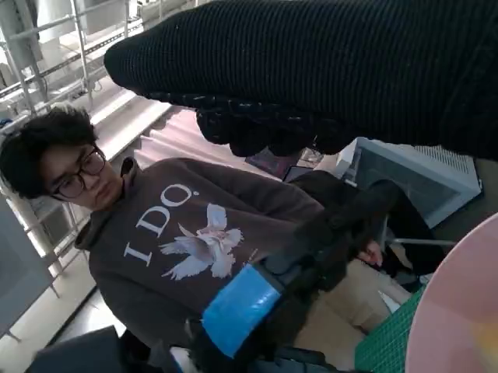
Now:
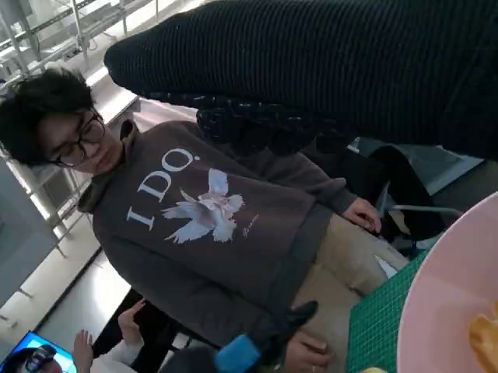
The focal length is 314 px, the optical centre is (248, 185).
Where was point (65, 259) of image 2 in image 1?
[59, 299]
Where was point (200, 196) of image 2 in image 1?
[198, 231]
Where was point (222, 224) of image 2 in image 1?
[221, 259]
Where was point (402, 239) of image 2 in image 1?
[405, 275]
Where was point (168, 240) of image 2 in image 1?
[165, 277]
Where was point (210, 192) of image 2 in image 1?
[209, 226]
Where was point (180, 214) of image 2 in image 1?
[179, 249]
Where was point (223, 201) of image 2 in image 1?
[222, 235]
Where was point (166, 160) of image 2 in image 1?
[165, 195]
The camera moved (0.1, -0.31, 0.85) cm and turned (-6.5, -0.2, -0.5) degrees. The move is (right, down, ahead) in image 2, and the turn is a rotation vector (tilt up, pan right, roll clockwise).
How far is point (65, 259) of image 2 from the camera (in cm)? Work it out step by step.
In image 1: (59, 299)
Lens distortion: small
Without the rotation = (59, 299) rotated by (6.5, 0.2, 0.5) degrees = (66, 258)
Disparity in x = 66 - 65 = 1 px, too small to triangulate
Depth: about 428.8 cm
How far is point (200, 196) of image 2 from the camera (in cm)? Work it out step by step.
In image 1: (198, 231)
Lens distortion: small
Without the rotation = (198, 231) rotated by (6.5, 0.2, 0.5) degrees = (199, 195)
Disparity in x = 199 - 200 = -1 px, too small to triangulate
Depth: about 66.2 cm
